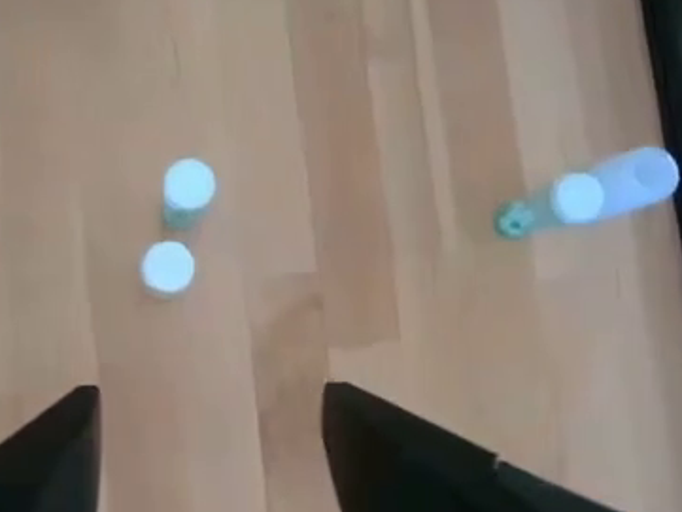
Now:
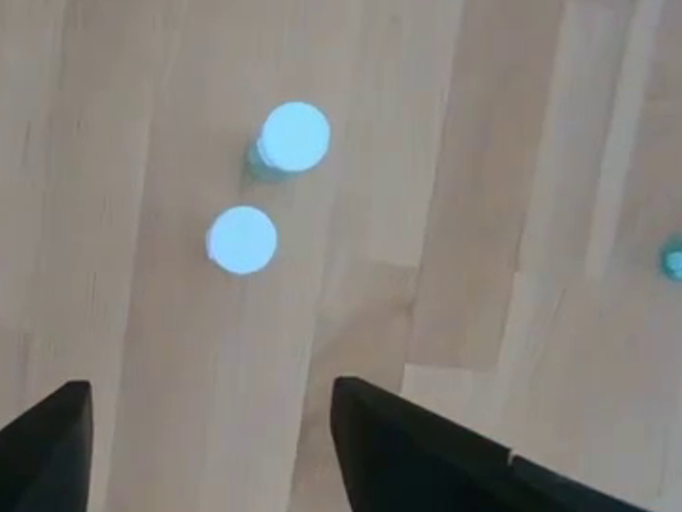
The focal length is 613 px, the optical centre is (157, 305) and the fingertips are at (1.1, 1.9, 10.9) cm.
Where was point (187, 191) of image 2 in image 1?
[120, 245]
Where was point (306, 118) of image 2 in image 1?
[195, 169]
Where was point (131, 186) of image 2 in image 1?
[74, 251]
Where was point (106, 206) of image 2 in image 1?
[58, 272]
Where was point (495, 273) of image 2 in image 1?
[378, 261]
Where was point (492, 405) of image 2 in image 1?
[404, 371]
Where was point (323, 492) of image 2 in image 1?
[294, 474]
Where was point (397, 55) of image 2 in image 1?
[253, 113]
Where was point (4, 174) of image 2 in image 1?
out of view
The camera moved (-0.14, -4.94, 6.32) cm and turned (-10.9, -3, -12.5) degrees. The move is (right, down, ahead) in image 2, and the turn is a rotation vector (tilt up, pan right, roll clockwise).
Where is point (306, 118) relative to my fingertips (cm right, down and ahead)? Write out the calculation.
Match in image 1: (195, 169)
Lens distortion: small
Corrected for the turn = (195, 169) rotated by (10.9, 3, 12.5) degrees = (274, 56)
Shift in y = 56 - 118 = -62 px
Pixels from centre = 56 - 305 = -249 px
Depth = (focal length × move down - pixels from centre × move ahead) / shift = (613 × (-4.94) - (-249) × 6.32) / (-62) = (-3028.22 - (-1573.68)) / (-62) = -1454.54 / (-62) = 23.5 cm
Right of the camera = (x - centre x) × depth / focal length = (306 - 157) × 23.5 / 613 = 5.7 cm
Down from the camera = (y - centre y) × depth / focal length = (118 - 305) × 23.5 / 613 = -7.2 cm
From the fingertips = (right, down, depth) - fingertips = (5.7, -7.2, 23.5) - (1.1, 1.9, 10.9) = (4.6, -9.1, 12.6) cm
Between the fingers? no
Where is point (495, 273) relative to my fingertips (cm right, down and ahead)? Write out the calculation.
Match in image 1: (378, 261)
Lens distortion: small
Corrected for the turn = (378, 261) rotated by (10.9, 3, 12.5) degrees = (438, 195)
Shift in y = 195 - 273 = -78 px
Pixels from centre = 195 - 305 = -110 px
Depth = (focal length × move down - pixels from centre × move ahead) / shift = (613 × (-4.94) - (-110) × 6.32) / (-78) = (-3028.22 - (-695.2)) / (-78) = -2333.02 / (-78) = 29.9 cm
Right of the camera ≈ 16.6 cm
Down from the camera ≈ -1.6 cm
From the fingertips = (right, down, depth) - fingertips = (16.6, -1.6, 29.9) - (1.1, 1.9, 10.9) = (15.5, -3.5, 19.0) cm
Between the fingers? no
